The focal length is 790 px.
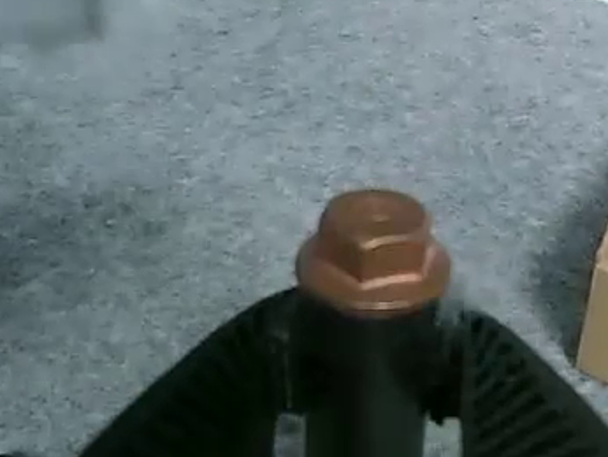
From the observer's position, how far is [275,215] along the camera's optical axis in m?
0.336

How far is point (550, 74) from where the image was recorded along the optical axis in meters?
0.404

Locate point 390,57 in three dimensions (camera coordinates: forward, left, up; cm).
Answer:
(42.9, -4.7, 9.4)

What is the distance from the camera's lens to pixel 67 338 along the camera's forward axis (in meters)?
0.297

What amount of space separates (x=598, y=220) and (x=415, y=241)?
0.787 ft

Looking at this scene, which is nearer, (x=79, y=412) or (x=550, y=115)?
(x=79, y=412)

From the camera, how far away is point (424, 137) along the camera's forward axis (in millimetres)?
371

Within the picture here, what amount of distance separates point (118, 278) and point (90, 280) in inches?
0.40

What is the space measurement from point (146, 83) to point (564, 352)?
0.259 metres

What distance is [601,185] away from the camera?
335mm

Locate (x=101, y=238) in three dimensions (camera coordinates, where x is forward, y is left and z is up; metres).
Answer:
(0.334, 0.080, -0.003)

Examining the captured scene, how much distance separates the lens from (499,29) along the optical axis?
0.444 metres

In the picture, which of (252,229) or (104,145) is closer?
(252,229)

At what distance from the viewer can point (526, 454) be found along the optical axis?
9.0 cm

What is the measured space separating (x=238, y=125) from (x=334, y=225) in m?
0.288

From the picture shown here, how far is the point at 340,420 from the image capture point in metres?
0.113

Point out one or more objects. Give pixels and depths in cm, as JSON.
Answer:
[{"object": "black sleeve", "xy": [359, 403], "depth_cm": 11.1}, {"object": "copper bolt", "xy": [373, 248], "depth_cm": 10.2}]

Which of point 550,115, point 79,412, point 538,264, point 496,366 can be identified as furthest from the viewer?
point 550,115
